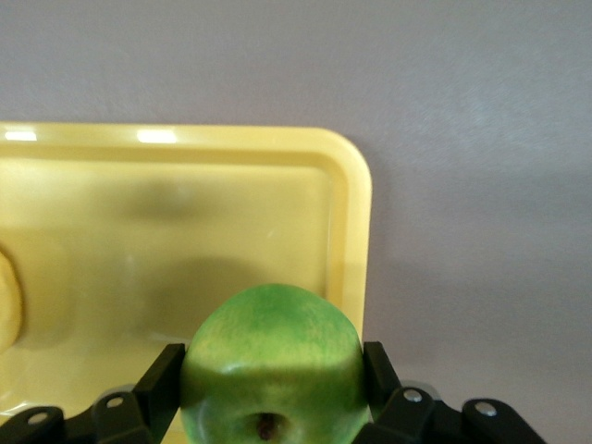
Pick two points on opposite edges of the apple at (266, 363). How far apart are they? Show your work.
Actual span ≈ 7.0 cm
Edge pixels: (182, 363), (363, 363)
Apparent span = 363 - 182 = 181 px
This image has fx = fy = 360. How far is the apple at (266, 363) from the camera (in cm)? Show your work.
Distance from the camera = focal length × actual span / apparent span = 360 × 7.0 / 181 = 13.9 cm
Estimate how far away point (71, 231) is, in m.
0.27
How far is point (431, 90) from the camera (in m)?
0.23
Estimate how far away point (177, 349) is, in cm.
14.5
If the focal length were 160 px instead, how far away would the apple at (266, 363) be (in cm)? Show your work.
Distance from the camera = focal length × actual span / apparent span = 160 × 7.0 / 181 = 6.2 cm
